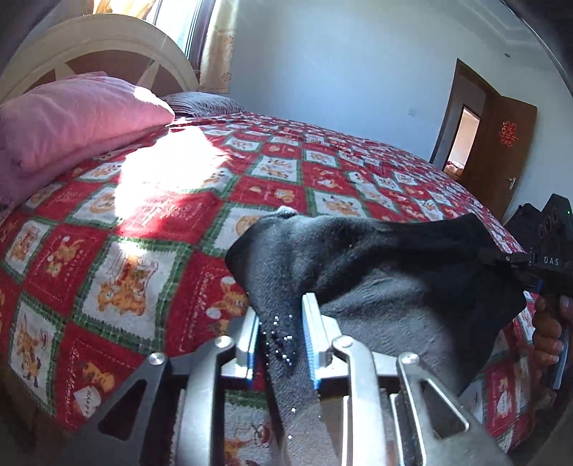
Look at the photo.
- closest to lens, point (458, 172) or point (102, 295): Point (102, 295).
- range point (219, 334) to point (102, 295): 100 millimetres.
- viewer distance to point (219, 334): 127 millimetres.
